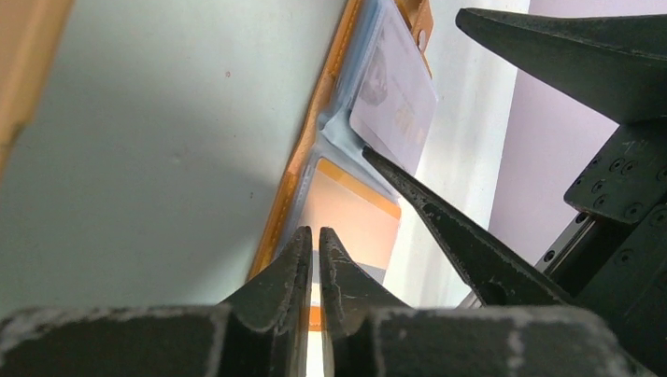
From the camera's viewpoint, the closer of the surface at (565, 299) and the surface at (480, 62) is the surface at (565, 299).
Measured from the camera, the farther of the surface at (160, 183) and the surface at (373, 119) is the surface at (373, 119).
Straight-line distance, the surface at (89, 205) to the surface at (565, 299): 12.6 cm.
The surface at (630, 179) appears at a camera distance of 14.7 cm.
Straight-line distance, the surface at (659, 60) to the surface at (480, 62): 26.5 cm.
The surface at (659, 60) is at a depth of 11.7 cm.
